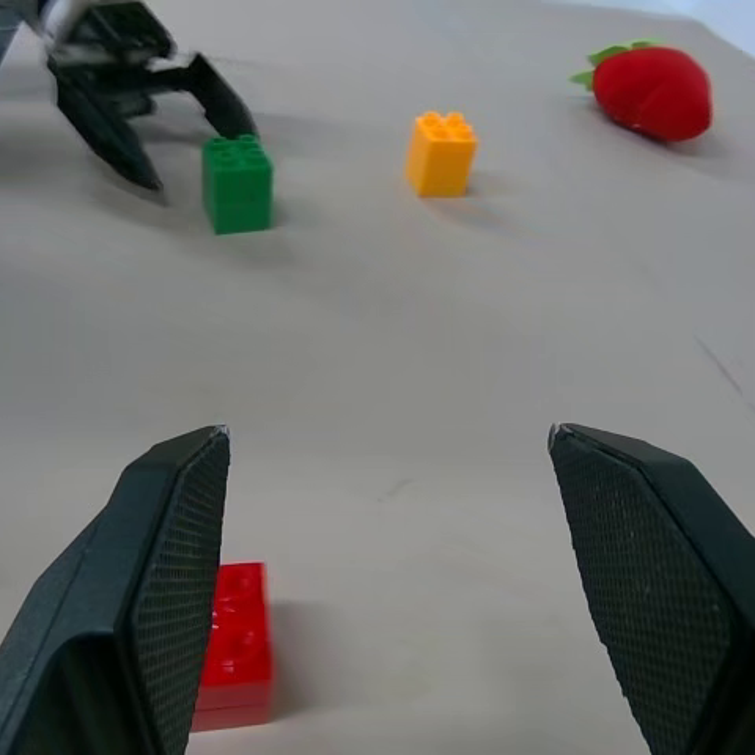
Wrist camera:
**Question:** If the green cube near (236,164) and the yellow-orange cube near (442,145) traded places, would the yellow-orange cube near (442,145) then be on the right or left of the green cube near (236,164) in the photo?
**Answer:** left

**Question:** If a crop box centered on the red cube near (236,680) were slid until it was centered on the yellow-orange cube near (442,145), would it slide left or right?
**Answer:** right

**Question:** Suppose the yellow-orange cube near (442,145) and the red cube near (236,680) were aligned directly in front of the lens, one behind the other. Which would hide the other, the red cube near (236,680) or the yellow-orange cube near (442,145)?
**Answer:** the red cube

